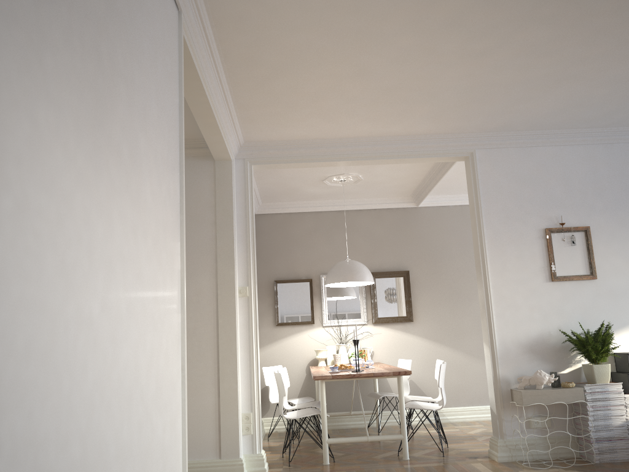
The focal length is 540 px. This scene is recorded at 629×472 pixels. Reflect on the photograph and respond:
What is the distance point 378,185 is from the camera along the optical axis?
6333 millimetres

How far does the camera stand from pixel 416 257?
689 centimetres

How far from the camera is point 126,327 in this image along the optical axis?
5.44 feet

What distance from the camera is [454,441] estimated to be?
211 inches

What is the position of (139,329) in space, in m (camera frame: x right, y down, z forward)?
(-0.57, 0.28, 1.78)

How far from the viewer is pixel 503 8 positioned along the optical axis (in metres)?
2.99

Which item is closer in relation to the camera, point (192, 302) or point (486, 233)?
point (192, 302)

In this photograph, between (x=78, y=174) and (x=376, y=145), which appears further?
(x=376, y=145)

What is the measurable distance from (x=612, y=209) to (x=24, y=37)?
495 centimetres

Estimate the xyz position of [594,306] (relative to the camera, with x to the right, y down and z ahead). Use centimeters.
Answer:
(241, 54, 469)

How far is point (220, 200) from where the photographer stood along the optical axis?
15.2 ft

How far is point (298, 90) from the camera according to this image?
151 inches

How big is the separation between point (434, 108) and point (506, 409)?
8.29ft

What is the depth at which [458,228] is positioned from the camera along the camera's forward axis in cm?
697

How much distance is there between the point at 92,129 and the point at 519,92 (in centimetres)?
346

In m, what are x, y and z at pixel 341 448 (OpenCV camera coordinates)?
(0.27, 1.99, 5.31)

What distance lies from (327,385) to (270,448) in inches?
50.8

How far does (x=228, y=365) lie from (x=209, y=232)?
1.11m

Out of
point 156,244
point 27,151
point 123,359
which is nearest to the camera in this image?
point 27,151

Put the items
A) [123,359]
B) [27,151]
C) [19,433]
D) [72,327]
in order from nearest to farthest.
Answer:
[19,433]
[27,151]
[72,327]
[123,359]

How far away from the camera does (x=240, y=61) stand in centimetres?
340

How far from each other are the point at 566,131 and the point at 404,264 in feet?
8.57

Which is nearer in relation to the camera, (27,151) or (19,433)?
(19,433)
